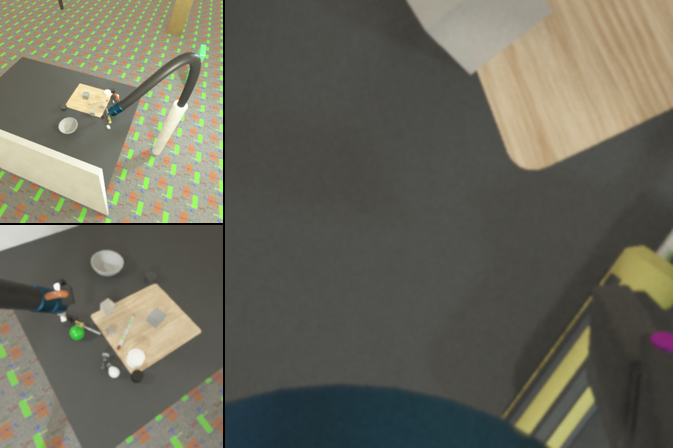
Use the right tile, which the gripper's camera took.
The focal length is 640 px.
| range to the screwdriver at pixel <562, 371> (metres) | 0.16 |
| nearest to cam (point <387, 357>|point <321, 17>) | point <387, 357> |
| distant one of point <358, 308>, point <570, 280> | point <358, 308> |
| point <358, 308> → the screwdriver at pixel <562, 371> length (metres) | 0.08 |
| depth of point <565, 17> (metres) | 0.19 |
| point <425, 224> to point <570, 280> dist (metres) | 0.05 |
